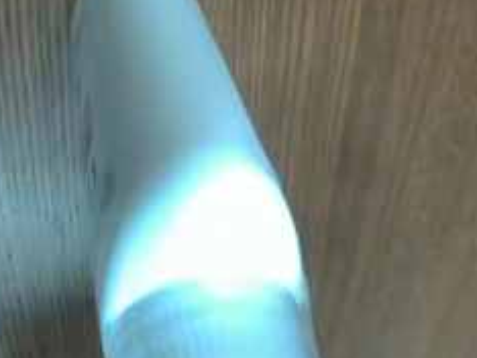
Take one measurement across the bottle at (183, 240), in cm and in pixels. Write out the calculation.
Actual size ≈ 2.8 cm
Edge pixels: (97, 266), (287, 211)
Apparent size = √((287 − 97)² + (266 − 211)²) = 198 px
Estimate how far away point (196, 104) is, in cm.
9.7
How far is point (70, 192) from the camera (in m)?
0.203
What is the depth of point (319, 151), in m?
0.219
